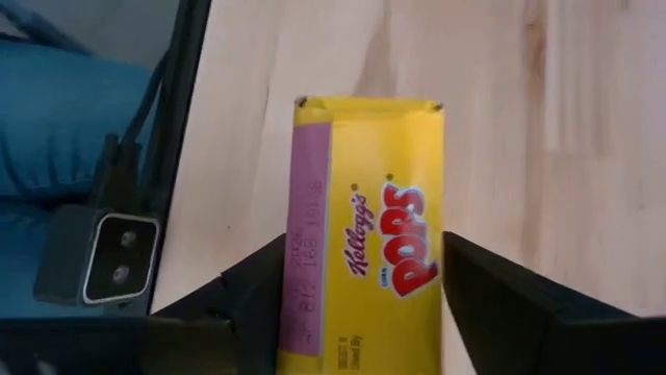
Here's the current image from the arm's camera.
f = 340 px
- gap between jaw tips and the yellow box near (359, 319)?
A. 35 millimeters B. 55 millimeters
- A
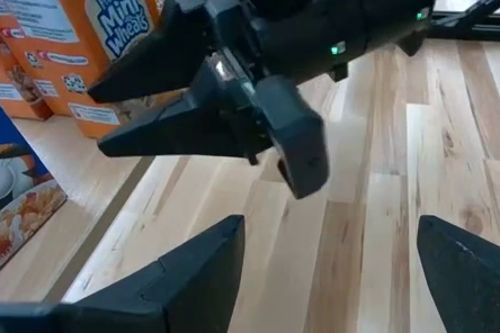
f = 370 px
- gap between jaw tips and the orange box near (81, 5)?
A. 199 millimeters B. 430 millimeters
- A
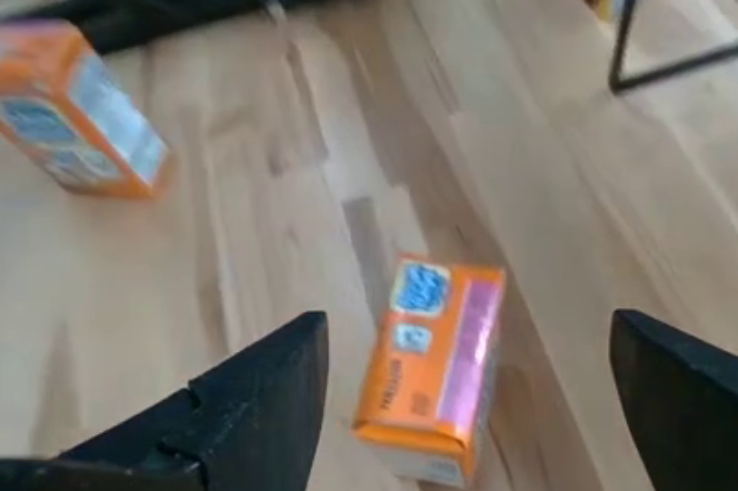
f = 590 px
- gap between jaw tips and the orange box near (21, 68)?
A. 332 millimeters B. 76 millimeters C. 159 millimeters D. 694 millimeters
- A
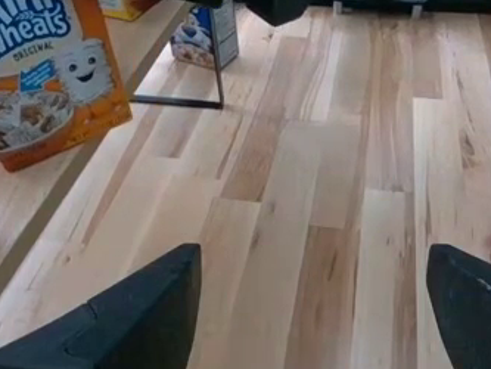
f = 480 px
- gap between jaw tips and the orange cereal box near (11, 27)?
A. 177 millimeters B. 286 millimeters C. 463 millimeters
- A
